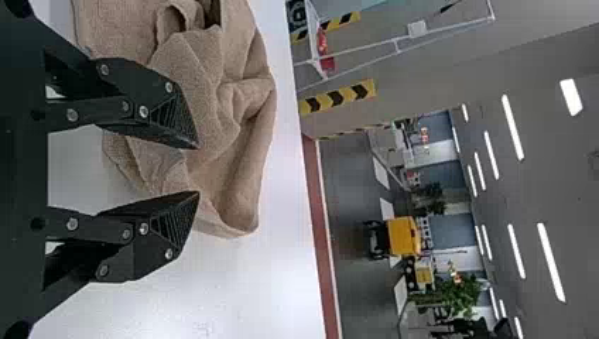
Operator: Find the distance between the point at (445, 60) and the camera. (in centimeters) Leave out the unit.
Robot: 205.9
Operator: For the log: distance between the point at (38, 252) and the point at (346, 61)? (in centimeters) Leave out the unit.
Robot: 245.1
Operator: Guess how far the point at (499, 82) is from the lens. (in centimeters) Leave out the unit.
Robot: 233.4
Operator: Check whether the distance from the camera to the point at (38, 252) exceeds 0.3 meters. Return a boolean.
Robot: false
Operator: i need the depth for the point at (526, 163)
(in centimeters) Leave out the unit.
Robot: 539.9
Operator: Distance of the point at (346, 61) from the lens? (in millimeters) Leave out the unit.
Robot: 2365
